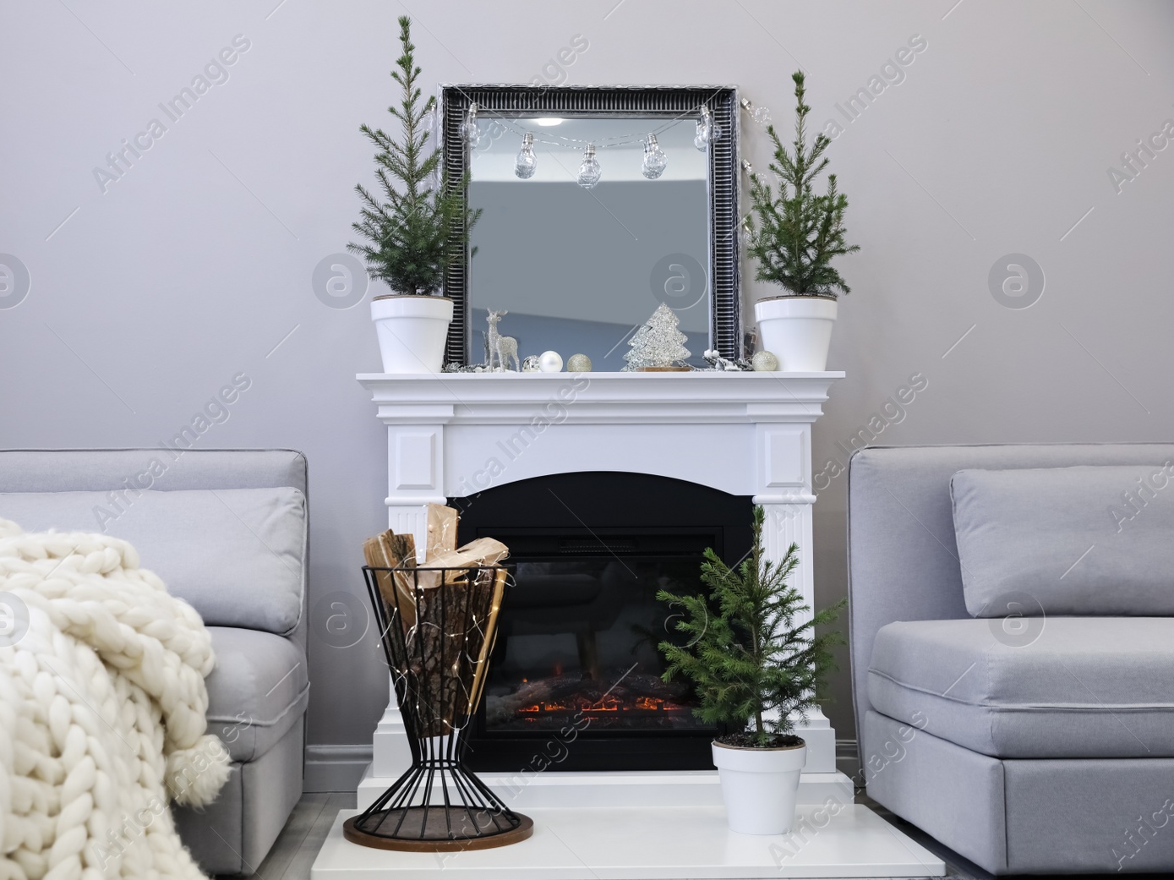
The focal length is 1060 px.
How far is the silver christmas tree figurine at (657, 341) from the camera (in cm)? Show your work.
Edge pixels: (660, 303), (661, 371)
Physical size ~ 18.0 cm
Apparent size = sqrt((661 - 660)**2 + (371 - 303)**2) = 68 px
Depth = focal length * physical size / apparent size = 1060 * 18.0 / 68 = 280.6 cm
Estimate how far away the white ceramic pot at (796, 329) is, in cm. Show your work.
Edge pixels: (754, 314), (836, 314)
Physical size ~ 20.7 cm
Apparent size = 836 - 754 = 82 px
Depth = focal length * physical size / apparent size = 1060 * 20.7 / 82 = 267.6 cm
